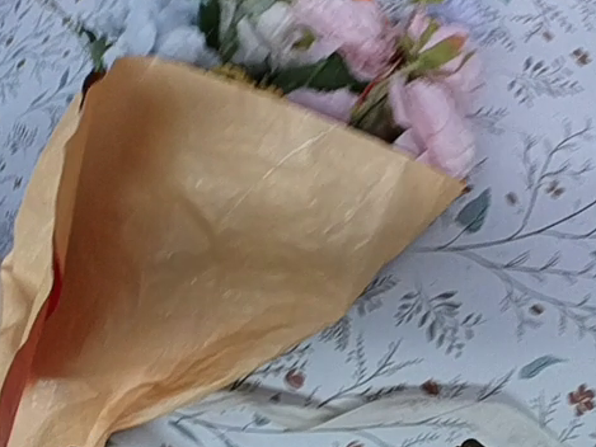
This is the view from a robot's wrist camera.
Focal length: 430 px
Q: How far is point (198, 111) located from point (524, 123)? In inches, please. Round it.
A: Best guess: 8in.
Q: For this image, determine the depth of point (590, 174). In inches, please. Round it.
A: 10in, roughly.
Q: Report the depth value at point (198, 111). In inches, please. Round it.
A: About 8in.
